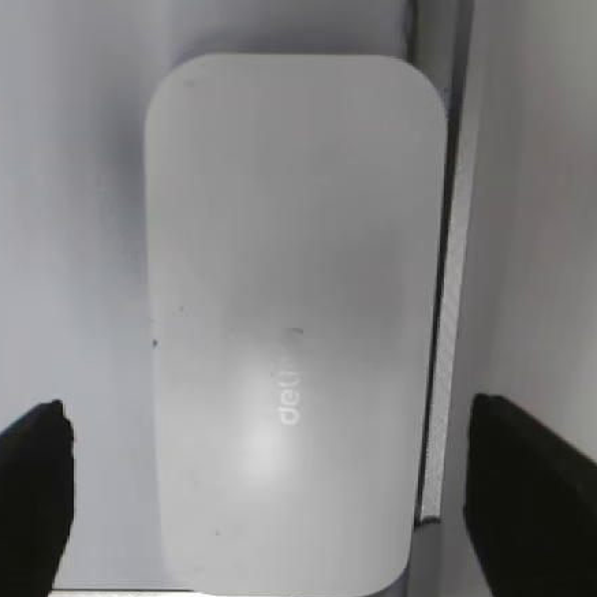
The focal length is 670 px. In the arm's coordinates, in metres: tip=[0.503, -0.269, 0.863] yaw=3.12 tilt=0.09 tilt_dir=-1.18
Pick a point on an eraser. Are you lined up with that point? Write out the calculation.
Eraser: at (290, 328)
Spot straight below the gripper: (269, 352)
Offset right in the image ≈ 0.005 m
Offset up in the image ≈ 0.006 m
Image right, in the arm's axes = (cos(yaw), sin(yaw)) = (cos(3.12), sin(3.12)) = (-1.000, 0.022)
Image up, in the arm's axes = (-sin(yaw), cos(yaw)) = (-0.022, -1.000)
Move = offset right · image right + offset up · image up = 0.005 · (-1.000, 0.022) + 0.006 · (-0.022, -1.000) = (-0.005, -0.006) m
New position = tip + move = (0.503, -0.269) + (-0.005, -0.006) = (0.498, -0.275) m
Length of the move = √((-0.005)² + (-0.006)²) = 0.008 m
Lined up (within 0.02 m)? 0.008 < 0.02, so yes
